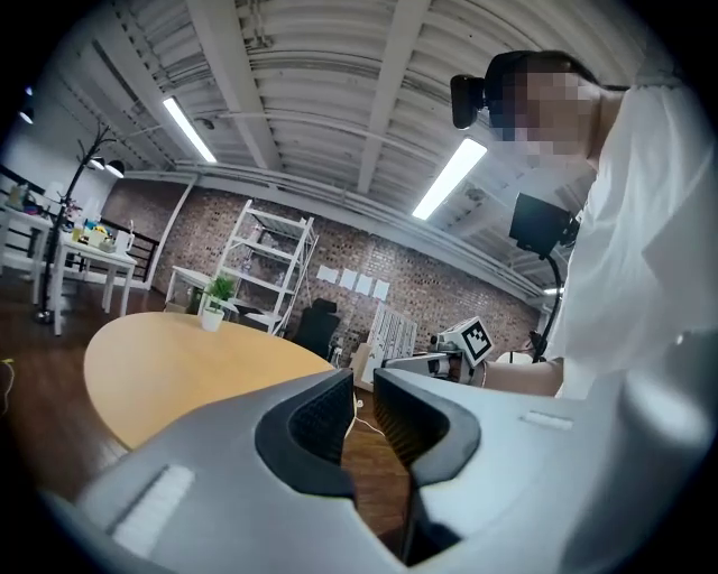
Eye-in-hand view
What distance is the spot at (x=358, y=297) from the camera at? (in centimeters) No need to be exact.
Looks like 273 centimeters.
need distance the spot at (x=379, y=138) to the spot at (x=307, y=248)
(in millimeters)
That's roughly 1875 millimeters.
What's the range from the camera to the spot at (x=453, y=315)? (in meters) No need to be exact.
It's roughly 2.91 meters from the lens.
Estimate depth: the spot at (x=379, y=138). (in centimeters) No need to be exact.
Approximately 129 centimeters.
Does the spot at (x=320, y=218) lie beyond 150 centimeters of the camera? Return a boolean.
True
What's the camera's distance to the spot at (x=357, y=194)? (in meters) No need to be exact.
The depth is 2.35 meters.
